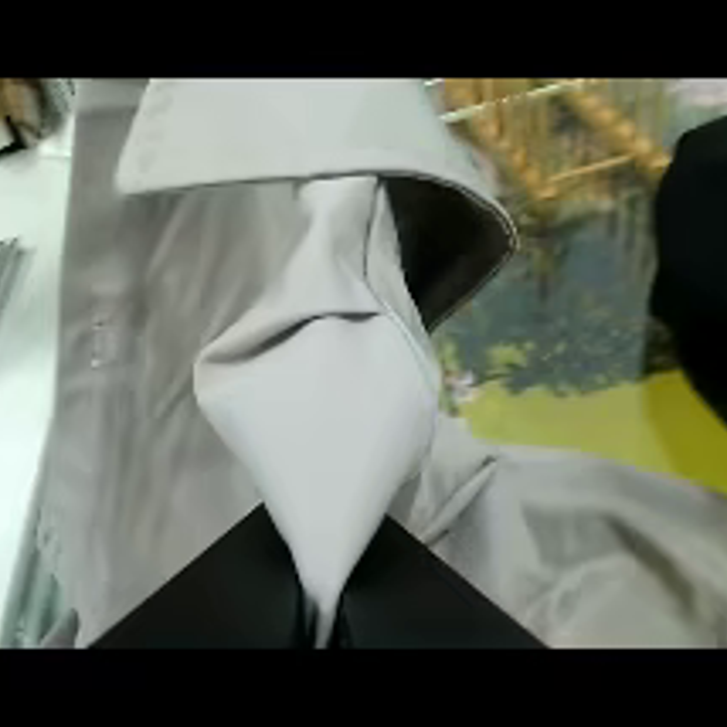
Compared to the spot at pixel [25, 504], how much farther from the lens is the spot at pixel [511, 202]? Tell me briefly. 21 centimeters more distance.
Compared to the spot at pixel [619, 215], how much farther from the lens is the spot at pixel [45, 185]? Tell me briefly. 31 centimeters more distance.
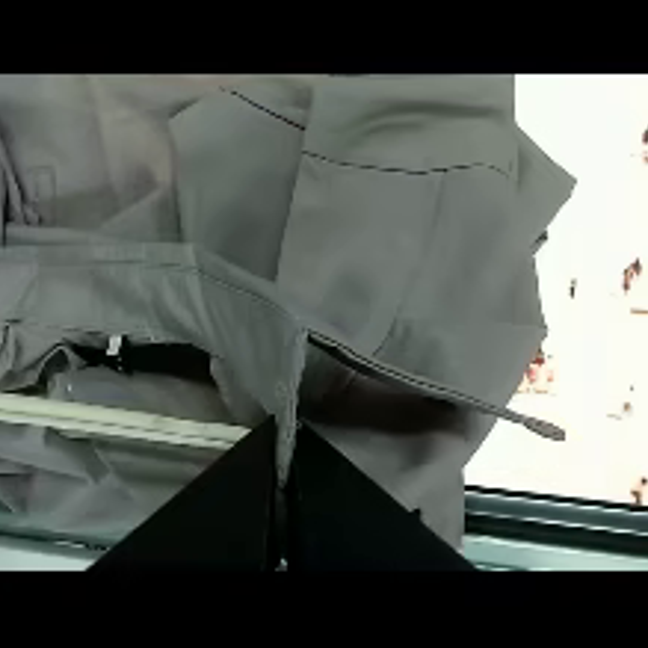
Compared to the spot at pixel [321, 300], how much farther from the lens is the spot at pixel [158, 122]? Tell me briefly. 6 centimeters more distance.
